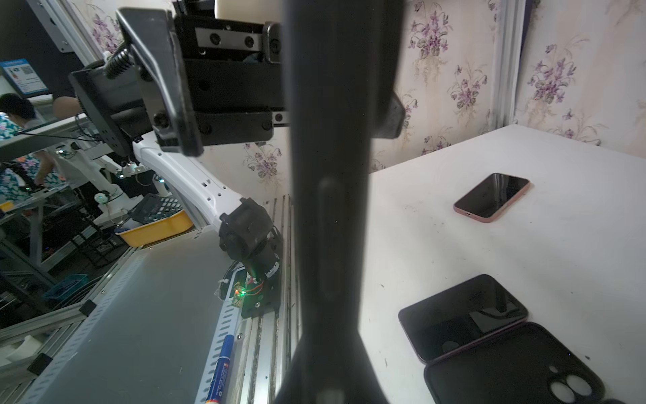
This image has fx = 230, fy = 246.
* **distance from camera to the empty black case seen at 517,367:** 10 in
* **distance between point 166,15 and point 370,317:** 15 in
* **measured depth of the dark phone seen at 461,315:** 12 in
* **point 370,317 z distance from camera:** 13 in
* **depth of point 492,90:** 28 in
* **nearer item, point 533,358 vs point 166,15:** point 166,15
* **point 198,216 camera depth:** 29 in
